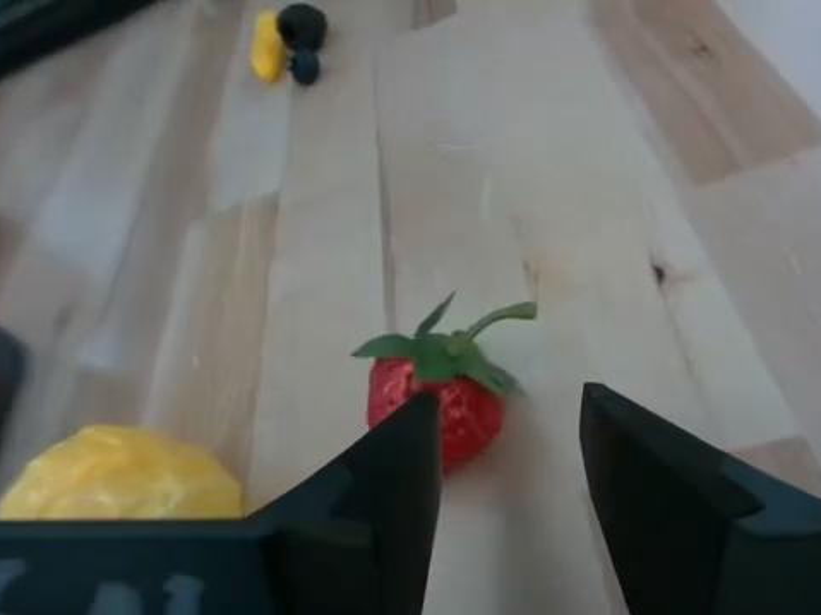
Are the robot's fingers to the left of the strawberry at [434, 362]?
no
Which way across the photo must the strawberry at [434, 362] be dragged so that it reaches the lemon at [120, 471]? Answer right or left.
left
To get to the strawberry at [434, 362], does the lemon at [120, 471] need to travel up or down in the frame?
up
